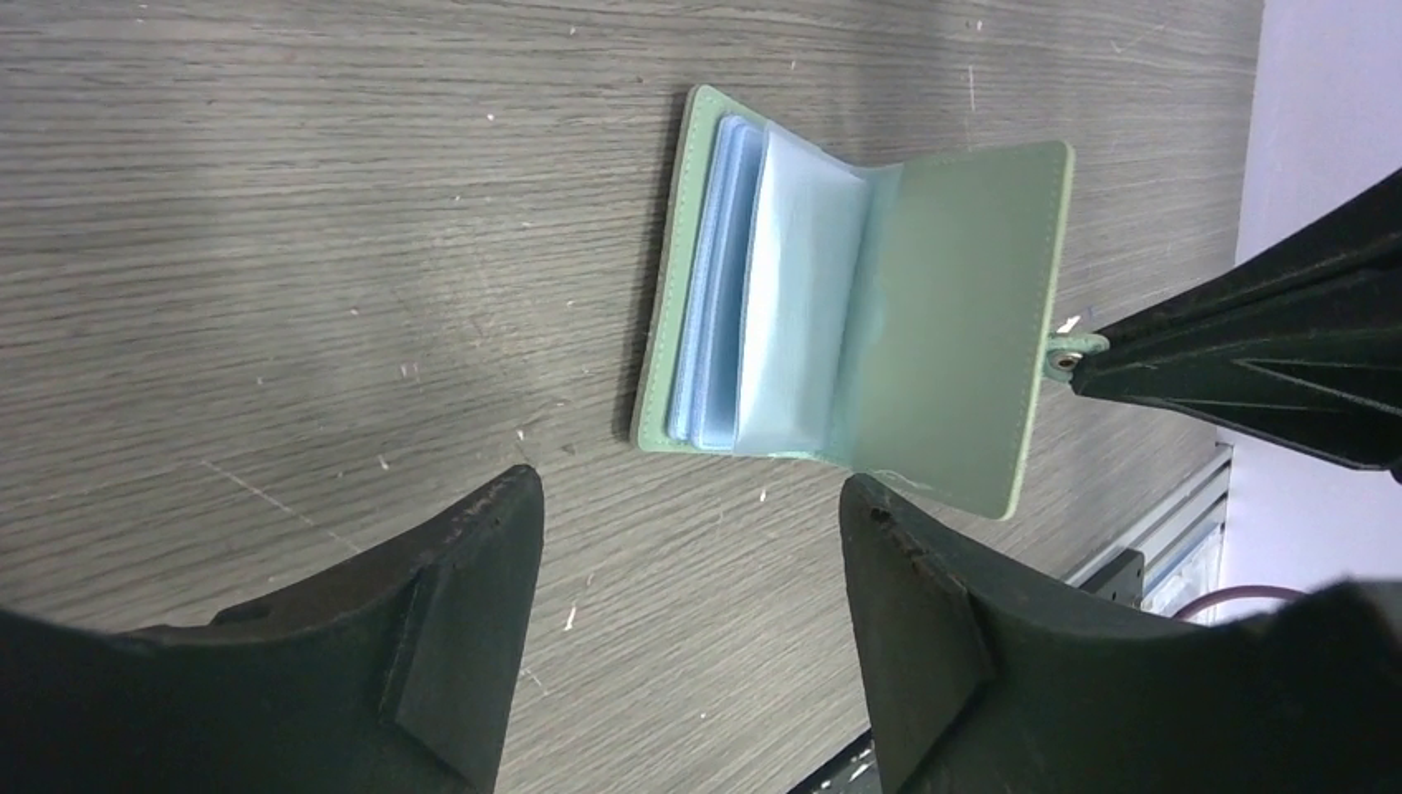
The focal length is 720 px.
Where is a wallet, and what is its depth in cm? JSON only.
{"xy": [844, 354], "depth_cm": 23.9}
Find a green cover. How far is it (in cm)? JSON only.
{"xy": [966, 219], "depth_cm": 21.1}
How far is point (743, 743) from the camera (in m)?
0.260
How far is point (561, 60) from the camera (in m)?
0.178
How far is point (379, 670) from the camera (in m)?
0.074
